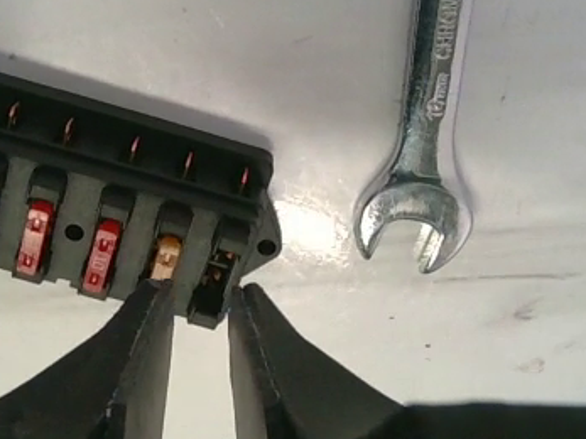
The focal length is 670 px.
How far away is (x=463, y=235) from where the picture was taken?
0.202 m

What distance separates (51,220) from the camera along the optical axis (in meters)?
0.163

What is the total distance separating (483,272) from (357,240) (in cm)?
4.2

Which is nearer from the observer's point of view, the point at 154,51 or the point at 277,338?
the point at 277,338

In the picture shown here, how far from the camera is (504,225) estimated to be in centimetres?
20.7

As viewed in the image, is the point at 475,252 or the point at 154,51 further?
the point at 475,252

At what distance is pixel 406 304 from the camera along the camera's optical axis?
0.219 meters

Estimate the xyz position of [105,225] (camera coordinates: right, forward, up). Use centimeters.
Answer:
(-4.8, 16.4, -0.1)

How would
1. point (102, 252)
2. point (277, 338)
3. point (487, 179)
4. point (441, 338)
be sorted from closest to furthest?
point (277, 338) < point (102, 252) < point (487, 179) < point (441, 338)

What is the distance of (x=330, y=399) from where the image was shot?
0.268ft

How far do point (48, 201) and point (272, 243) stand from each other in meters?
0.067

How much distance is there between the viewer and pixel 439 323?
0.734 ft

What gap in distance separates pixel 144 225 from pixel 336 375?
0.301 feet

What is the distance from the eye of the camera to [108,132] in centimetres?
17.1

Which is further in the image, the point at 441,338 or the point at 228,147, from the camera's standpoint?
the point at 441,338

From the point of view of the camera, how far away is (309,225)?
203 millimetres

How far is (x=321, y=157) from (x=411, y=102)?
29 mm

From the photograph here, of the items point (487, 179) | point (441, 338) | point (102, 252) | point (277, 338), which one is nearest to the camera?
point (277, 338)

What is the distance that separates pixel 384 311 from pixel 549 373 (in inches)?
2.55

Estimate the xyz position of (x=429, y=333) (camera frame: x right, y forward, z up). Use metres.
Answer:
(0.044, 0.226, -0.038)

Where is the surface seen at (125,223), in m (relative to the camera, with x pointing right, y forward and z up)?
(-0.043, 0.166, -0.001)

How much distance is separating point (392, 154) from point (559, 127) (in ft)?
0.151

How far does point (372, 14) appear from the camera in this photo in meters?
0.173
